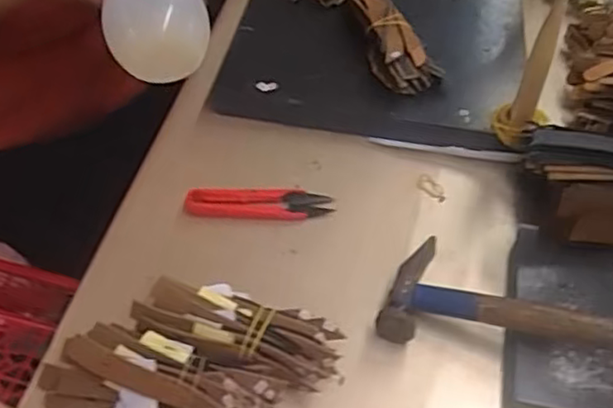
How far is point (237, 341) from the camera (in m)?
0.43
